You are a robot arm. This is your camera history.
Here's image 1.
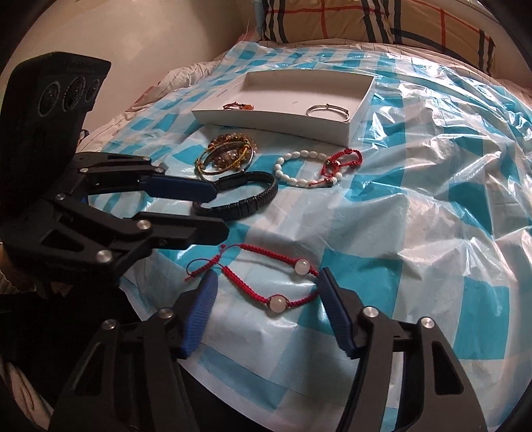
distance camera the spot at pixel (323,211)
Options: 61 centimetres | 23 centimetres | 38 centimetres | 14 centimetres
14 centimetres
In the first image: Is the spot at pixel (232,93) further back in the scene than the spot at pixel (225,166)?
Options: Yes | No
Yes
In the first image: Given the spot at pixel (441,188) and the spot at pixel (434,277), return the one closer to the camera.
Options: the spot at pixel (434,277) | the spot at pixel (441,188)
the spot at pixel (434,277)
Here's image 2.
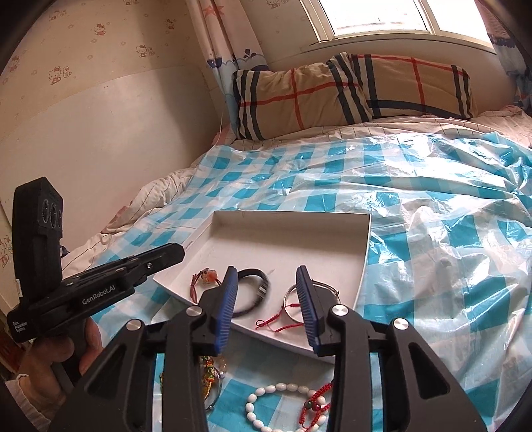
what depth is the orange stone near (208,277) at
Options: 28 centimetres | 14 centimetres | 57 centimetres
28 centimetres
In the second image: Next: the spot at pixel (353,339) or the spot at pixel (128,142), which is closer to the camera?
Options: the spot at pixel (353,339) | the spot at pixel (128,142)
the spot at pixel (353,339)
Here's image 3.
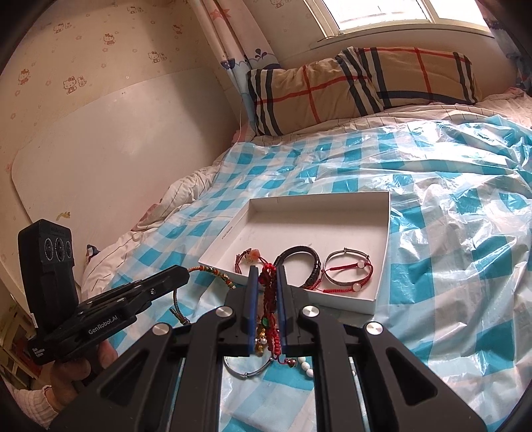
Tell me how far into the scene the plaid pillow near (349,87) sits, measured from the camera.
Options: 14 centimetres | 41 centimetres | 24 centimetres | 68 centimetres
68 centimetres
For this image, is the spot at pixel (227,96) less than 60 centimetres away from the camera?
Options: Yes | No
No
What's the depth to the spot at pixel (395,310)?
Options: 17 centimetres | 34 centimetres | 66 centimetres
17 centimetres
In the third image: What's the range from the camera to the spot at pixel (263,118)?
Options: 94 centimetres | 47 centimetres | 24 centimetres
94 centimetres
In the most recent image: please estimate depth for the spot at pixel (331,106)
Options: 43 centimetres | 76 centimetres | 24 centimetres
76 centimetres
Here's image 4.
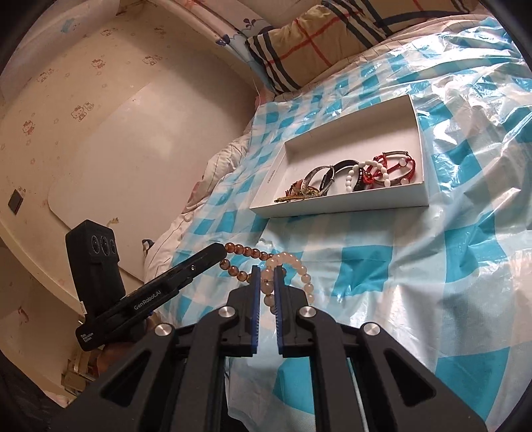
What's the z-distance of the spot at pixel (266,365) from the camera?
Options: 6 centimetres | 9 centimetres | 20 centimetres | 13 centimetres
13 centimetres
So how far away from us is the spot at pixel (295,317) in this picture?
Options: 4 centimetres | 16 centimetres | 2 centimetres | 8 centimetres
8 centimetres
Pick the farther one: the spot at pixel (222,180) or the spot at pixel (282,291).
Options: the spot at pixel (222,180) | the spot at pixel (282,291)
the spot at pixel (222,180)
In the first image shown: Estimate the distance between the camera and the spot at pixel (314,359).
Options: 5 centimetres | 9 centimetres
9 centimetres
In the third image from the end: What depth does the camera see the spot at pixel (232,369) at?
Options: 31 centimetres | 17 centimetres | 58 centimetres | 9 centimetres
17 centimetres
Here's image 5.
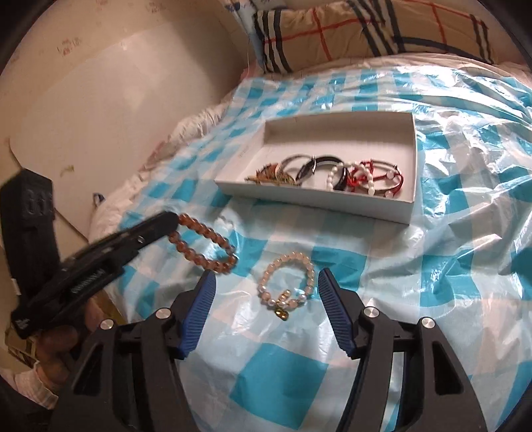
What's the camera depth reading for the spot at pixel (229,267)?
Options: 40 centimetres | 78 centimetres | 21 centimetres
21 centimetres
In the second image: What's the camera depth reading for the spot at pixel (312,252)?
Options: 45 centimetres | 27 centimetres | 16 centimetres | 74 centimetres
27 centimetres
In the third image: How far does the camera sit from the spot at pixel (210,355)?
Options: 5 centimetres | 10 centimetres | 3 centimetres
5 centimetres
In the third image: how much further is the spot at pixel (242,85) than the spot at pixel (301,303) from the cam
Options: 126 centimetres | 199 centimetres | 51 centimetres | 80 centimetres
80 centimetres
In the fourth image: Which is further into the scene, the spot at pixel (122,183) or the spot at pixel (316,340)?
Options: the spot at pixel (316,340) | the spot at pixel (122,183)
the spot at pixel (122,183)
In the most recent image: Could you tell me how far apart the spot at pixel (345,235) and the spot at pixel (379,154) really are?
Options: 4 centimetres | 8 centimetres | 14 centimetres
14 centimetres
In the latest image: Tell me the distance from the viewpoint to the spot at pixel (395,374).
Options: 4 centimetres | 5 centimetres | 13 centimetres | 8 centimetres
8 centimetres
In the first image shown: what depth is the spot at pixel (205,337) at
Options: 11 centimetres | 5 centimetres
11 centimetres
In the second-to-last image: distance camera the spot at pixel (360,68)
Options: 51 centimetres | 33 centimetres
51 centimetres
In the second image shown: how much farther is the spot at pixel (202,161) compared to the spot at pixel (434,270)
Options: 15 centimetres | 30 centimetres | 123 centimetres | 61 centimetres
61 centimetres
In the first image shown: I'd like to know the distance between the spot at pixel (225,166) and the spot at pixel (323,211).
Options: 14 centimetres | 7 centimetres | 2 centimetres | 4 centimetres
14 centimetres
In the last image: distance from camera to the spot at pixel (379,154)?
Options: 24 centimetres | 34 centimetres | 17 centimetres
24 centimetres
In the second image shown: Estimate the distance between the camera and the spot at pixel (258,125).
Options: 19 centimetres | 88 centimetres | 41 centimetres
88 centimetres
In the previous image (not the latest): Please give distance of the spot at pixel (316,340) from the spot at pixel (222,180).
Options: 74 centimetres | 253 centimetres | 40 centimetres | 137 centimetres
74 centimetres
